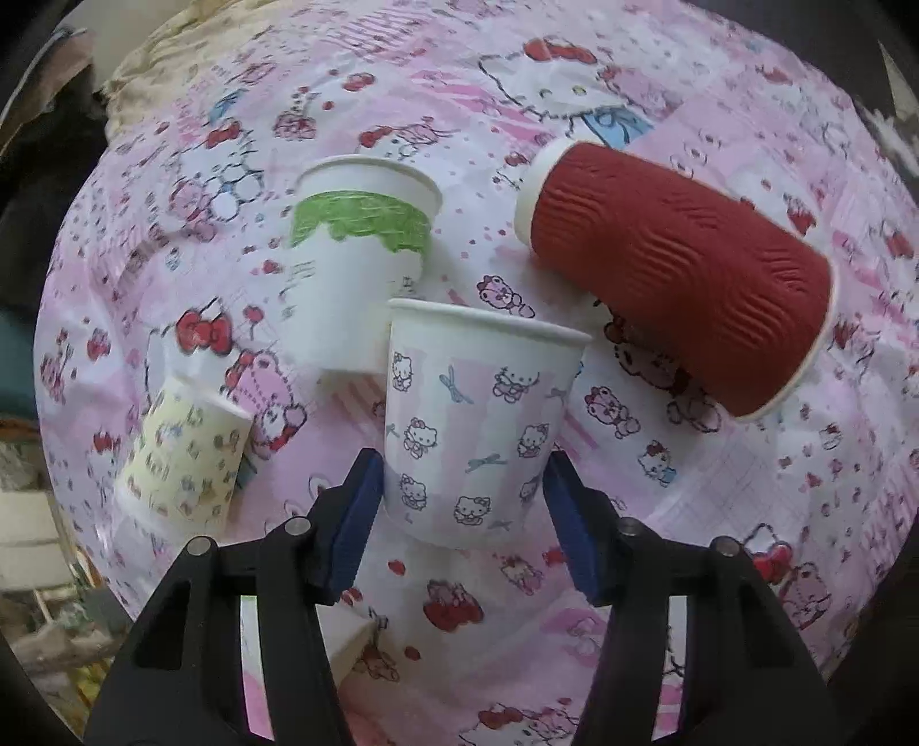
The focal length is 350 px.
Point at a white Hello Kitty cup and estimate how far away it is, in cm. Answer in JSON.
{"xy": [471, 425], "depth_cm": 9.4}
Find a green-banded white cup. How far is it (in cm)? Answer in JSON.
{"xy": [356, 259], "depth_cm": 11.8}
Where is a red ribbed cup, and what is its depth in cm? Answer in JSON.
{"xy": [684, 270], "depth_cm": 10.1}
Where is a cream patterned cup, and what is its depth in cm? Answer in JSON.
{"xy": [184, 454], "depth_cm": 11.7}
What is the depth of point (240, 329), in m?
0.18
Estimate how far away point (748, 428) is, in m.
0.14
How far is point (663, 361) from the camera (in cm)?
15.1
